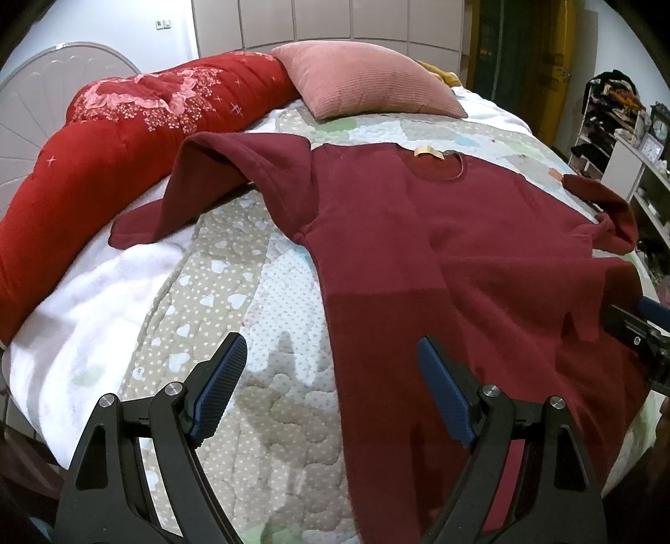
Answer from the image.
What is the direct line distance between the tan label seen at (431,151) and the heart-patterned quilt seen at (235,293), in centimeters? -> 33.3 cm
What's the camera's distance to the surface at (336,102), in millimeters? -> 394 mm
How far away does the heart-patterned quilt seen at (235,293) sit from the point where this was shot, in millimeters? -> 199 mm
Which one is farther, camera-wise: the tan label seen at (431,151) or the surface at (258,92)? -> the surface at (258,92)
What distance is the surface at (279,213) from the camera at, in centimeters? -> 22.6 cm
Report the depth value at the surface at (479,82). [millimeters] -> 1948 mm
